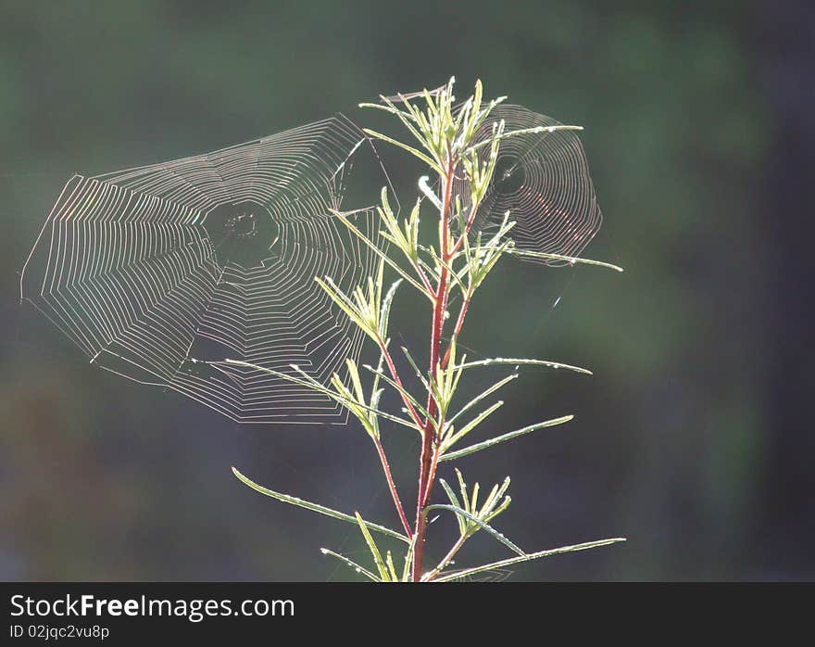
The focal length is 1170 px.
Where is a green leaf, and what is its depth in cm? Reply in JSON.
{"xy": [316, 386], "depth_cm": 39.1}
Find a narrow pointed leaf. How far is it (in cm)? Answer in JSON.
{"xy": [525, 559], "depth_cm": 36.5}
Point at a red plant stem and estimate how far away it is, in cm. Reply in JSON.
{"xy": [433, 367], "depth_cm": 37.6}
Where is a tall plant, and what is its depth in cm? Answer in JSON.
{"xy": [442, 364], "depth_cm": 39.5}
